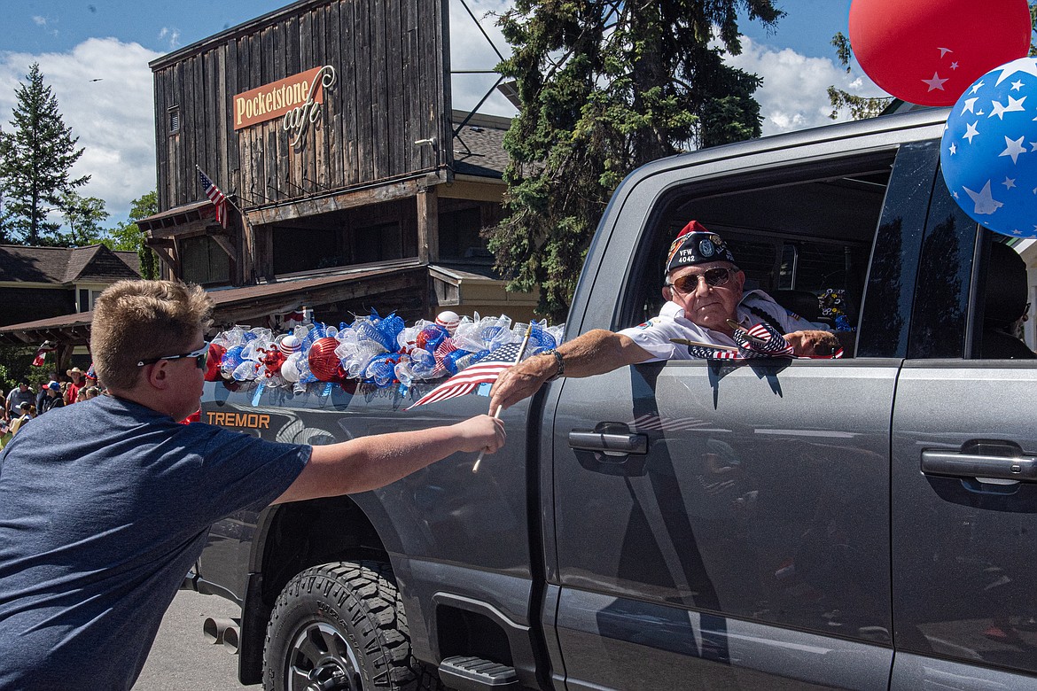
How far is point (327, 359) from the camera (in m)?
3.344
